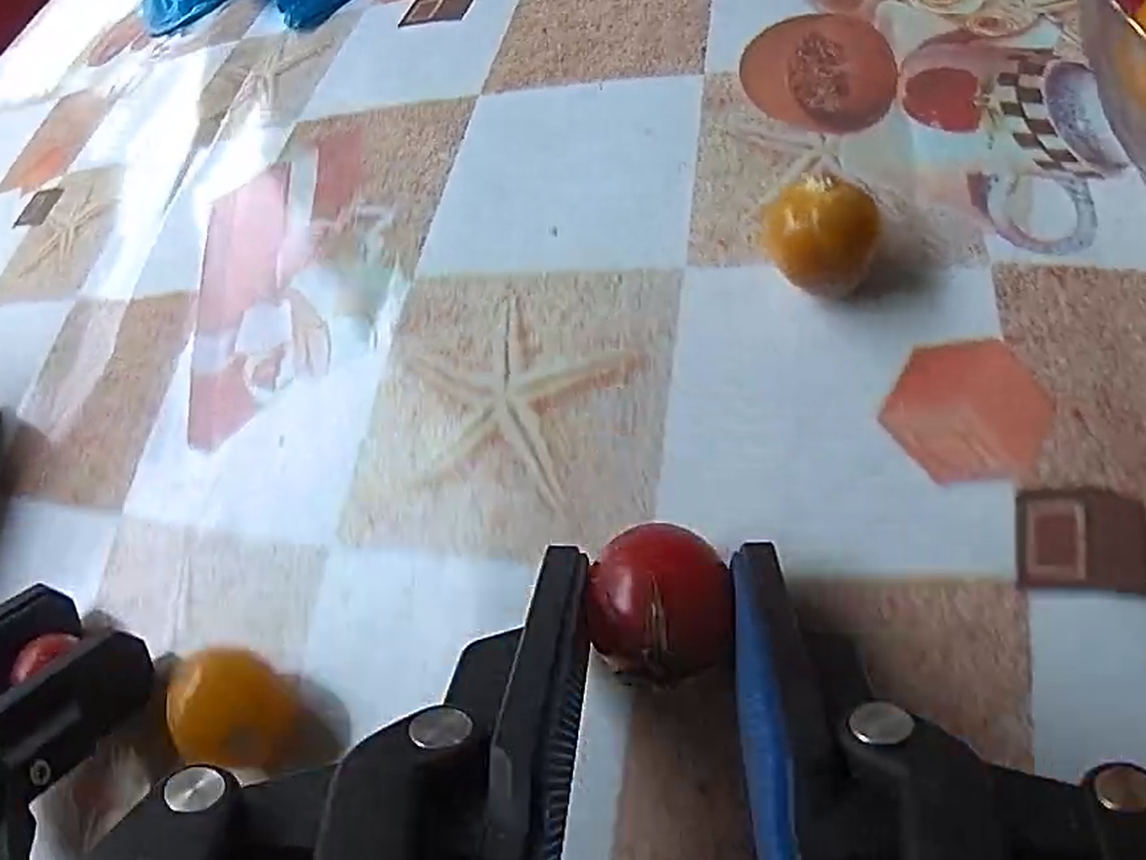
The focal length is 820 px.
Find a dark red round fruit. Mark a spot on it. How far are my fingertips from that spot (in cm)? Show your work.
Where the fingertips would meet: pixel (661, 593), depth ≈ 12.9 cm
Dark red round fruit: pixel (655, 589), depth ≈ 10.5 cm
Ahead = object depth - fingertip depth = 10.5 - 12.9 = -2.4 cm
Right of the fingertips ≈ -0.1 cm
Down from the fingertips ≈ -0.7 cm
Straight-line distance = √(ahead² + right² + down²) = √((-2.4)² + (-0.1)² + (-0.7)²) = 2.5 cm
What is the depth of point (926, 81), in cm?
19.2
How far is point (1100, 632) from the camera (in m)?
0.12
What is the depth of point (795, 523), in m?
0.14
